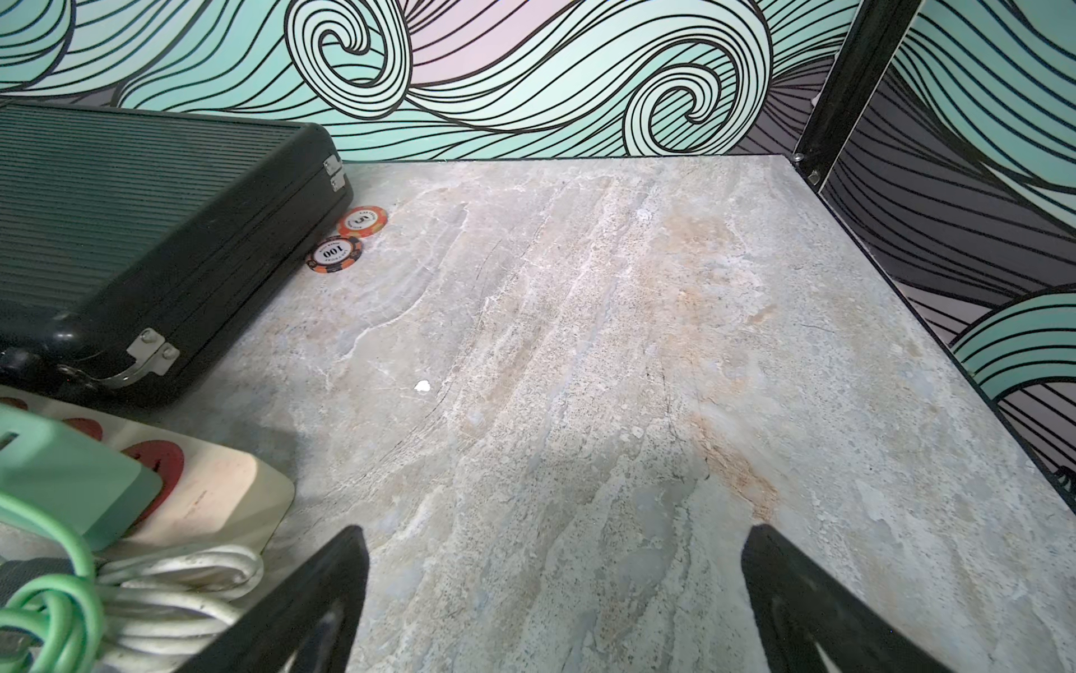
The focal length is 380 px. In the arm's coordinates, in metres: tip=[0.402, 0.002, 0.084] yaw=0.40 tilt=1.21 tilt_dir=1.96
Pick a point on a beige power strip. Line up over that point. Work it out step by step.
Beige power strip: at (227, 494)
Going straight down, the gripper lands at: (544, 610)
Gap right in the image ~ -0.127 m
Gap up in the image ~ 0.030 m
Image right, in the arm's axes = (cos(yaw), sin(yaw)) = (cos(0.40), sin(0.40)) = (0.921, 0.389)
Image up, in the arm's axes = (-sin(yaw), cos(yaw)) = (-0.389, 0.921)
Move = gap right * image right + gap up * image up = -0.127 * (0.921, 0.389) + 0.030 * (-0.389, 0.921) = (-0.129, -0.022) m
New position = tip + move = (0.402, 0.002) + (-0.129, -0.022) = (0.273, -0.020) m
Length of the move = sqrt((-0.129)**2 + (-0.022)**2) = 0.131 m
Already lined up (within 0.02 m)? 0.131 >= 0.02, so no
